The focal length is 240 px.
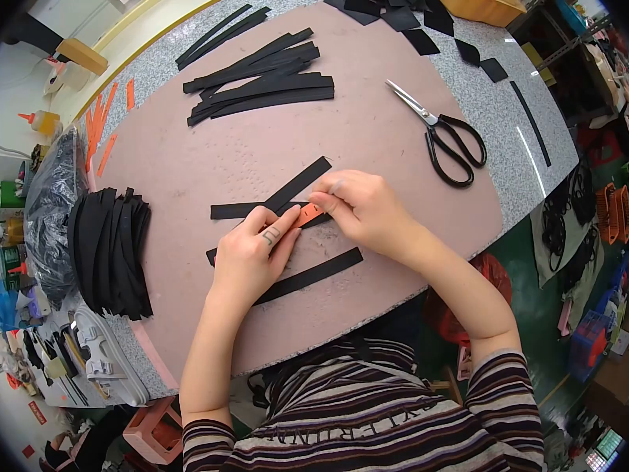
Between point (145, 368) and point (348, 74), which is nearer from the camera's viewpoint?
point (348, 74)

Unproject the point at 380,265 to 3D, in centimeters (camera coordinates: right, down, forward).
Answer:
(9.2, 4.1, 32.5)

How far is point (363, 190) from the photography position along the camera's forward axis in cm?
22.7

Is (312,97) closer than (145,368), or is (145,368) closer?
(312,97)

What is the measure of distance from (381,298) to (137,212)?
15.55 inches

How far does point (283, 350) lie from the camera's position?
13.33 inches

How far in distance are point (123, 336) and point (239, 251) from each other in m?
0.375

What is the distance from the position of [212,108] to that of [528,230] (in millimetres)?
1642

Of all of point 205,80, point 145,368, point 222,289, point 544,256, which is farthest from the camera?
point 544,256

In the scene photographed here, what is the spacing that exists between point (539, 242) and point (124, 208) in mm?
1880

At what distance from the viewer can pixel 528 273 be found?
1.060 meters

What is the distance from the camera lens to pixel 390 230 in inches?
9.31

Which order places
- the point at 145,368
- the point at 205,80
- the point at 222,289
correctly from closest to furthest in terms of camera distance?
the point at 222,289
the point at 205,80
the point at 145,368

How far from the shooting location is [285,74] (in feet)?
1.007

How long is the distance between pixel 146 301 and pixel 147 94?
384 millimetres

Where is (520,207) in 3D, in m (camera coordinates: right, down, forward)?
(0.371, -0.054, 0.314)

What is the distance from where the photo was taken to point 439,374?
3.559 ft

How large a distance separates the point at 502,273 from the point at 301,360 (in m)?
1.107

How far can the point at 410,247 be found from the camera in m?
0.243

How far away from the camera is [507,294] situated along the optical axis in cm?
94.6

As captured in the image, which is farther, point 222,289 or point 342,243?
point 342,243

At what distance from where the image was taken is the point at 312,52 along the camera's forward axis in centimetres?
29.4

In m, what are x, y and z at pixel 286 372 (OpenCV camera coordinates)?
(-0.054, 0.259, 0.403)
